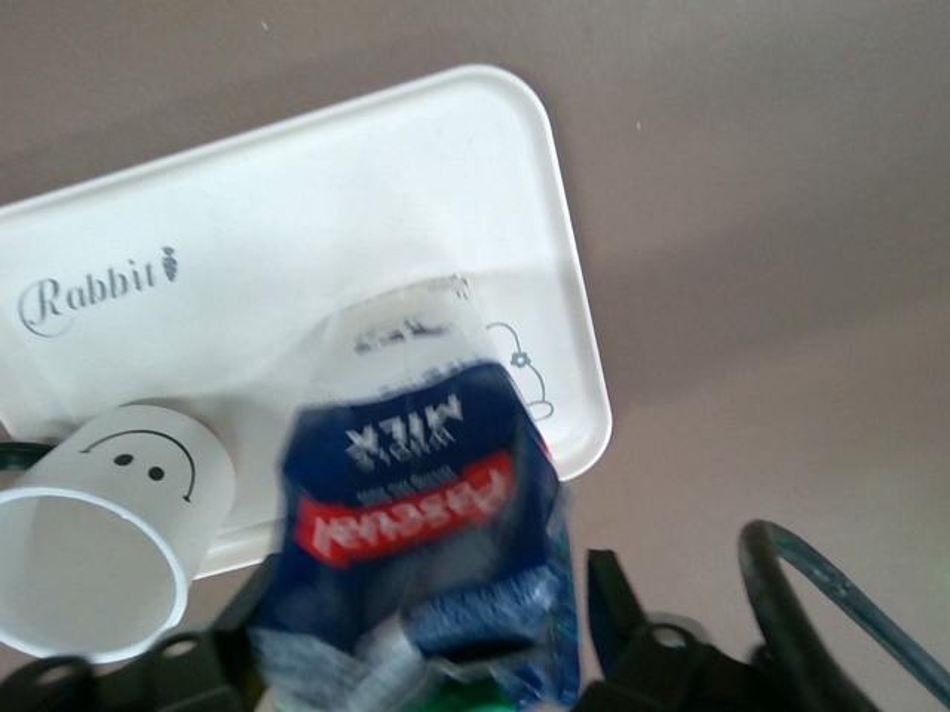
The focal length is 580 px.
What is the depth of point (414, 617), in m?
0.108
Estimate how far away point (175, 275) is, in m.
0.281
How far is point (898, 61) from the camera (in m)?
0.270
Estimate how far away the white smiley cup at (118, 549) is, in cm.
27.3
